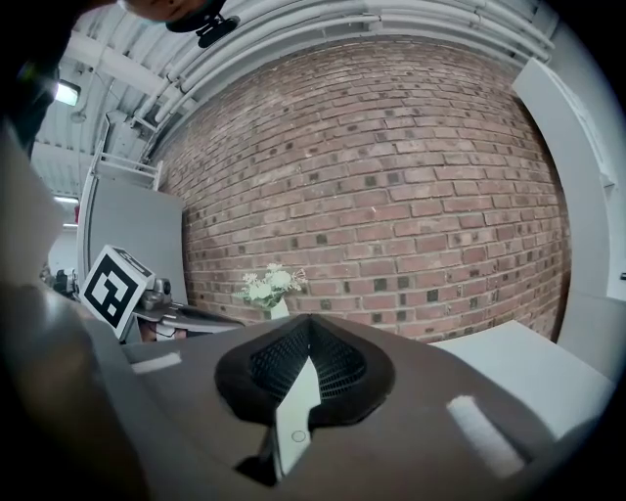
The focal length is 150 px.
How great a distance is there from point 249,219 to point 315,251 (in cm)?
32.4

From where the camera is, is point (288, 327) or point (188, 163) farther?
point (188, 163)

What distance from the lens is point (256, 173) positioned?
1.975 feet

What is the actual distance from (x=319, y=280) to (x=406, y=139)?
0.616 meters

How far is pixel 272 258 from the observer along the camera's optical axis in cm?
57.2

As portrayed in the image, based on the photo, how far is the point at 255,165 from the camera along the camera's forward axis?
0.605m

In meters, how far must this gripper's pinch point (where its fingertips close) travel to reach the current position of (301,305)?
0.464

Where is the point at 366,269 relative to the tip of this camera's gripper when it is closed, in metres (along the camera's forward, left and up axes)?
(0.364, -0.184, -0.024)

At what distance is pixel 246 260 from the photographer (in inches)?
24.05

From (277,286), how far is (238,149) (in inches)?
28.26

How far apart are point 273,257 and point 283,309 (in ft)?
0.659

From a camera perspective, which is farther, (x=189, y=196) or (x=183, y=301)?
(x=189, y=196)

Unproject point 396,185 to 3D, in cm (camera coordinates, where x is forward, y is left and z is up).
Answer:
(44.1, -28.3, 20.5)

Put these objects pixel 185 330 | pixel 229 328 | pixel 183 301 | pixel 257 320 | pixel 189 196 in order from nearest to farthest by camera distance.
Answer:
pixel 185 330, pixel 229 328, pixel 257 320, pixel 183 301, pixel 189 196

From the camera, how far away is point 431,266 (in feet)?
1.334

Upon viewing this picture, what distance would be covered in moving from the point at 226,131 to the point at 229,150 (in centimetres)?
17.8

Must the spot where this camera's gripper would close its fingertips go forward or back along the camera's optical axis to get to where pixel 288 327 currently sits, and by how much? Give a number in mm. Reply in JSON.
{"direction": "back", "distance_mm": 18}

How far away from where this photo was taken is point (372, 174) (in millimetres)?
465

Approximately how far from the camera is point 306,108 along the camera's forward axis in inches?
21.08

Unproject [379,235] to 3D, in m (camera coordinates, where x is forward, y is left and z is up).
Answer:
(0.459, -0.216, 0.036)

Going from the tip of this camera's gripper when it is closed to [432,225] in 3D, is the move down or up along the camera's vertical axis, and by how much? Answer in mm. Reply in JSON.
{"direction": "up", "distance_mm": 121}

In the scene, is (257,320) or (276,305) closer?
(276,305)

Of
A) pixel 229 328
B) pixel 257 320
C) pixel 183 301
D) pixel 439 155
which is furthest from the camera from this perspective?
pixel 183 301

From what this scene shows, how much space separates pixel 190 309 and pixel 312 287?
0.399 m

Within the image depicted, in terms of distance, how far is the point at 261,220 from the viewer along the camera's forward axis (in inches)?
23.17

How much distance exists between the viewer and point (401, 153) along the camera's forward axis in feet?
1.413

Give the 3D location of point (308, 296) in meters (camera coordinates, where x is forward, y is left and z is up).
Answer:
(0.528, 0.016, -0.183)
